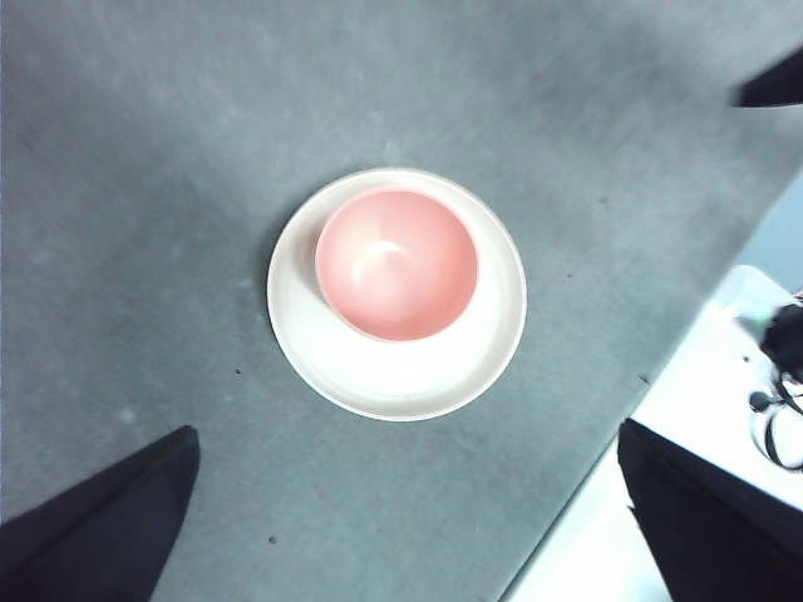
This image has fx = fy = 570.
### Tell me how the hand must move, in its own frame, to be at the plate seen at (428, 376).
Right: 1.2 centimeters, down: 13.9 centimeters, forward: 29.0 centimeters.

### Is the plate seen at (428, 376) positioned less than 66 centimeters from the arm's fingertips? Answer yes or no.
Yes.

